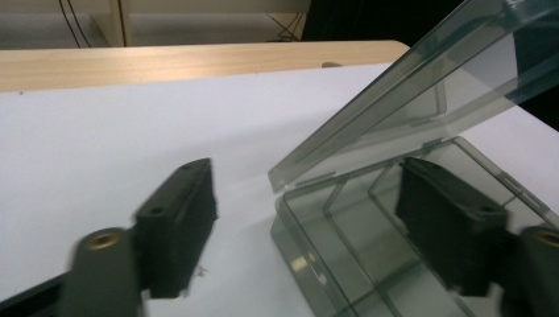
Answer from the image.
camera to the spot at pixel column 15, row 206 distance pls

161 mm.

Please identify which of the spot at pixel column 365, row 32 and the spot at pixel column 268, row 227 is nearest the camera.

The spot at pixel column 268, row 227.

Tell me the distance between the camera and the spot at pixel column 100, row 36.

1273 mm.

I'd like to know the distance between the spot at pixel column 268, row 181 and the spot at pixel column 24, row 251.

147 mm.

